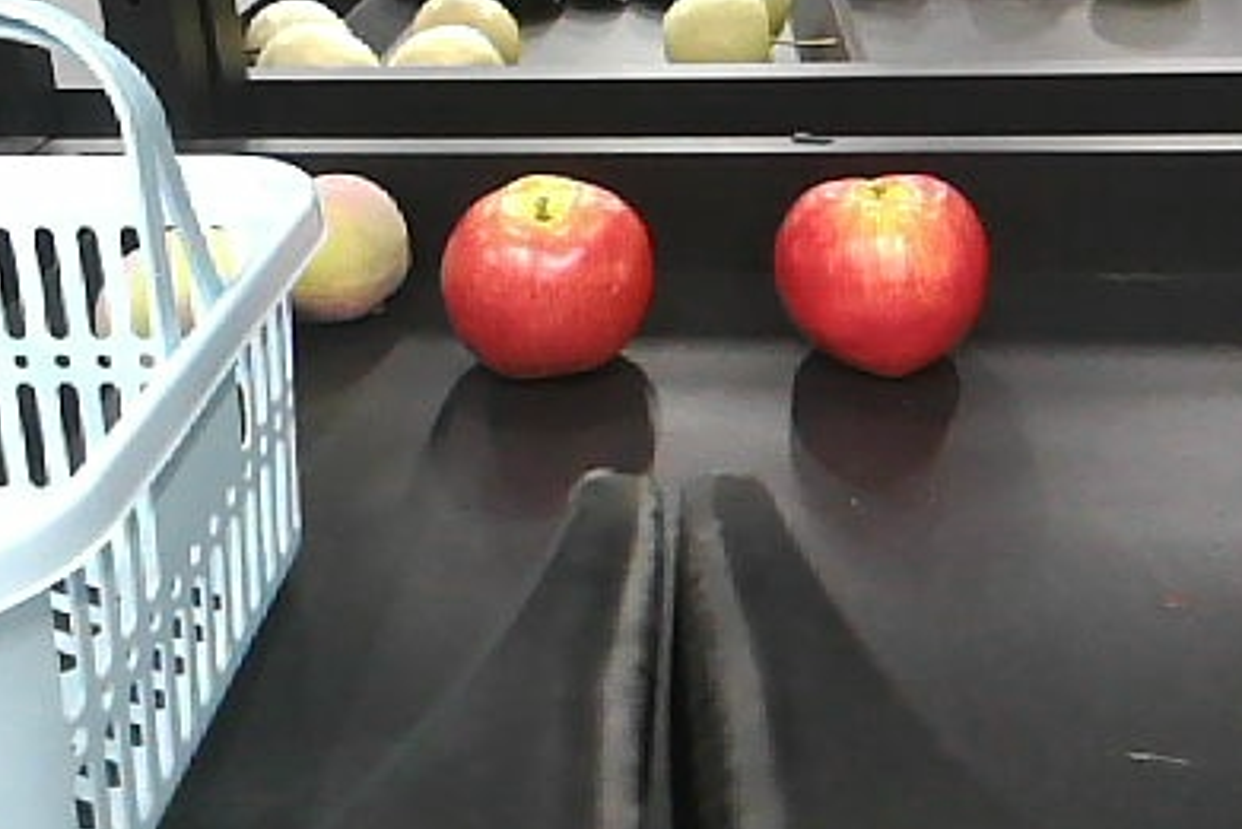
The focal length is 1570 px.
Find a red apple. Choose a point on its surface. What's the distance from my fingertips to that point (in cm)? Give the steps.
Where the fingertips would meet: pixel (666, 595), depth ≈ 12.0 cm
Red apple: pixel (551, 255), depth ≈ 69.6 cm
Forward = object depth - fingertip depth = 69.6 - 12.0 = 57.6 cm
Right of the fingertips ≈ -5.1 cm
Down from the fingertips ≈ -0.7 cm
Straight-line distance = sqrt(forward^2 + right^2 + down^2) = sqrt(57.6^2 + (-5.1)^2 + (-0.7)^2) = 57.8 cm
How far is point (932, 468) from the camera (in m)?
0.652
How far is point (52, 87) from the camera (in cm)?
95.1
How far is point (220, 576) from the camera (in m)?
0.505
